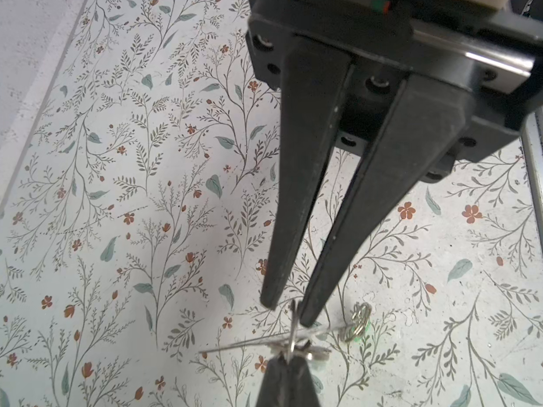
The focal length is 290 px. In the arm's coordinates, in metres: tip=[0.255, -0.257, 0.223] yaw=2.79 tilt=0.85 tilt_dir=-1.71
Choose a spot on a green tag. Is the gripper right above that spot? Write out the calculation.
Green tag: at (350, 337)
Going straight down, the gripper lands at: (335, 339)
Gap right in the image ≈ 0.015 m
Gap up in the image ≈ 0.001 m
Image right, in the arm's axes = (cos(yaw), sin(yaw)) = (cos(2.79), sin(2.79)) = (-0.939, 0.344)
Image up, in the arm's axes = (-sin(yaw), cos(yaw)) = (-0.344, -0.939)
Move = gap right × image right + gap up × image up = 0.015 × (-0.939, 0.344) + 0.001 × (-0.344, -0.939) = (-0.014, 0.004) m
New position = tip + move = (0.255, -0.257) + (-0.014, 0.004) = (0.241, -0.253) m
Distance to move = √((-0.014)² + 0.004²) = 0.015 m
Lined up (within 0.02 m)? 0.015 < 0.02, so yes
